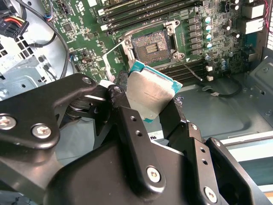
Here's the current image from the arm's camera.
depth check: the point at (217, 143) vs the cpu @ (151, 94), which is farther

cpu @ (151, 94)

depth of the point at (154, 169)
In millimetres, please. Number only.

65

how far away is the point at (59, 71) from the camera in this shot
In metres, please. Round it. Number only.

0.33

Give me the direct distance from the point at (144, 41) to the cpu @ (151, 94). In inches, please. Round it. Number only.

6

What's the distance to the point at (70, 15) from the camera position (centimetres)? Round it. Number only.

26

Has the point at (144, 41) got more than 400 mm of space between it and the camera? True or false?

false

